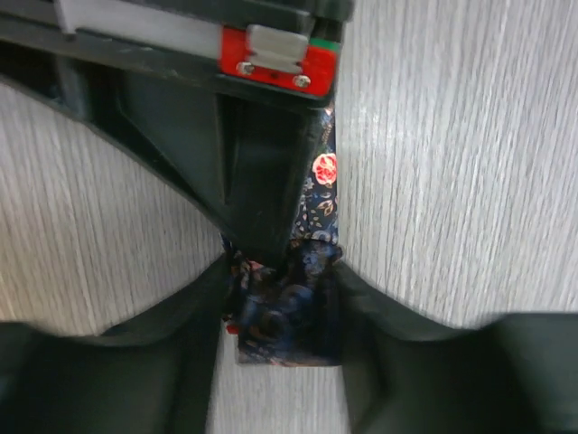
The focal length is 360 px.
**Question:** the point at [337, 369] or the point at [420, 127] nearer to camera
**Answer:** That's the point at [420, 127].

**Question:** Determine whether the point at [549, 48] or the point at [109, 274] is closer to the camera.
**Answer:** the point at [549, 48]

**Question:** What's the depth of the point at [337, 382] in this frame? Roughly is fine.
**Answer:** It's 7 in away.

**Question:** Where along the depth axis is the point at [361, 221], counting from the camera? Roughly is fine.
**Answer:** Estimated at 6 in.

